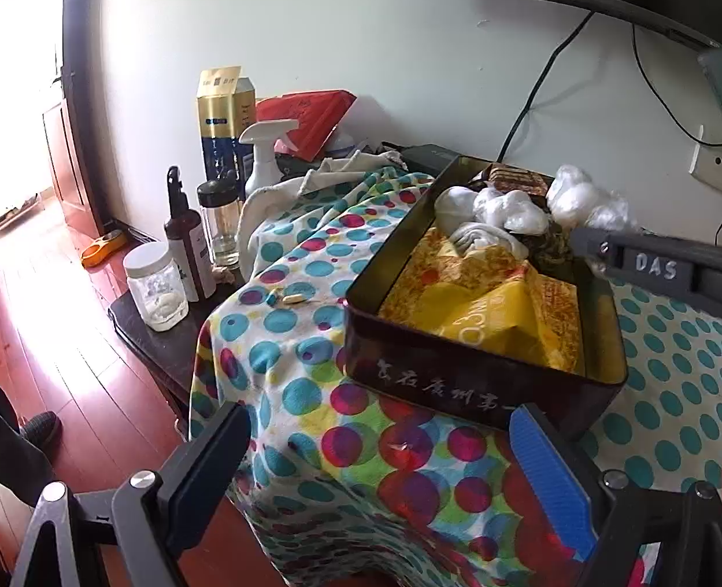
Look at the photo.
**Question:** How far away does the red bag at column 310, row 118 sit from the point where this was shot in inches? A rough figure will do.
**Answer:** 22 in

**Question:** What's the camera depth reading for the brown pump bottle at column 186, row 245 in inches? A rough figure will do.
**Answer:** 17 in

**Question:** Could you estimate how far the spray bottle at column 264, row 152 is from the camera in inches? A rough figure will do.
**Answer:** 19 in

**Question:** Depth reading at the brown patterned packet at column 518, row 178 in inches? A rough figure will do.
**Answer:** 12 in

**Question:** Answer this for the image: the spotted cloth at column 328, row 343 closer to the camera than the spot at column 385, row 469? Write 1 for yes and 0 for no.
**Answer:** 0

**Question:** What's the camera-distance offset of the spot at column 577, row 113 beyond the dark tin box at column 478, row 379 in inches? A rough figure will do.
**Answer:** 10 in

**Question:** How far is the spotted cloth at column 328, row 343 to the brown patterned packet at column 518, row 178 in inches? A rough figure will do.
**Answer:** 10 in

